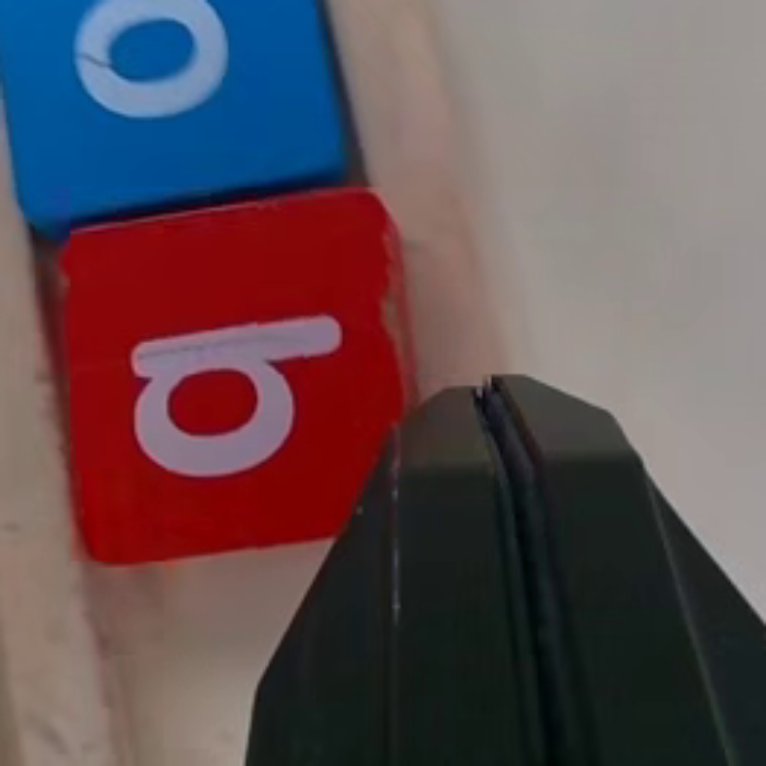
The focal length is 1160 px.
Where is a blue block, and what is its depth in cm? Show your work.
Location: (162, 42)
Edge pixels: (1, 83), (324, 30)
Apparent size = √((324 - 1)² + (83 - 30)²) = 327 px
Physical size ≈ 3.2 cm
Distance = focal length × physical size / apparent size = 1160 × 3.2 / 327 = 11.4 cm
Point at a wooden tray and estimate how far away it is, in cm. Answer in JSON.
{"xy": [71, 691], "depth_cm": 10.4}
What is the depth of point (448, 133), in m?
0.117
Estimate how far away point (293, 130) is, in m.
0.109
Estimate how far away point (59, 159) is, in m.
0.109
